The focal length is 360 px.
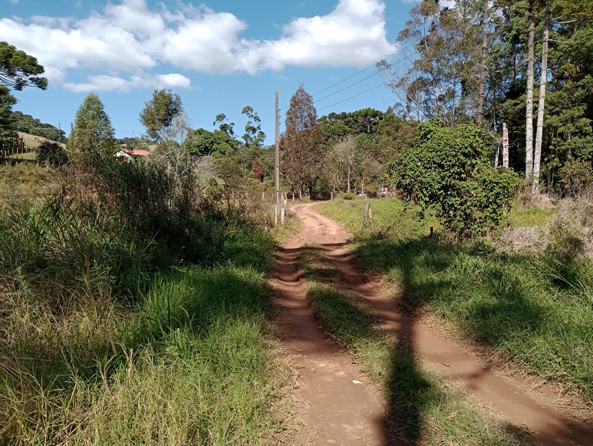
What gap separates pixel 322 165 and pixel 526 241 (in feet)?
118

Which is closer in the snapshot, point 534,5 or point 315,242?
point 315,242

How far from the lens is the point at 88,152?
649 centimetres

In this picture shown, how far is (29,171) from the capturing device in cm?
671

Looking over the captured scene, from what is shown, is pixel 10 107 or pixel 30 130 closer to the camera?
pixel 10 107

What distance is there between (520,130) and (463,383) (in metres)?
33.0

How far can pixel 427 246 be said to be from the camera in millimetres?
7934

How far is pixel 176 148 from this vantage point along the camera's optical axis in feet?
88.2

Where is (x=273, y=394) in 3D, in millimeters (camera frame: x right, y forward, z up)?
(-208, 3289, -1569)

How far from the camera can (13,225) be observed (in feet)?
14.6

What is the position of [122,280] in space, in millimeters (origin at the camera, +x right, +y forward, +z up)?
(-2183, 4508, -721)

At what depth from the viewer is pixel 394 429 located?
297cm

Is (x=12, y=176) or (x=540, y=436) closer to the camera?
(x=540, y=436)

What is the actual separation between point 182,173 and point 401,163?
211 inches

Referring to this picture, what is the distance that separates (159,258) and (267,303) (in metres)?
1.92

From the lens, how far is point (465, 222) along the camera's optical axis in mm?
8156

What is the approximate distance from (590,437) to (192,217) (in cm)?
693

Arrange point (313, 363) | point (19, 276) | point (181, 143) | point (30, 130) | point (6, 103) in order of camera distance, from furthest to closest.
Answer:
point (30, 130) > point (6, 103) > point (181, 143) > point (313, 363) > point (19, 276)

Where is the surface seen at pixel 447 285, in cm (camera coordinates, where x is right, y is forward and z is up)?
(251, 599, -103)

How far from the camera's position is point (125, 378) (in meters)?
2.93

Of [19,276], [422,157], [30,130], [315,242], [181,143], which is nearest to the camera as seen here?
[19,276]

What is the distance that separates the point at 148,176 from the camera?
6.65 m

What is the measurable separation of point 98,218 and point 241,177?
871cm
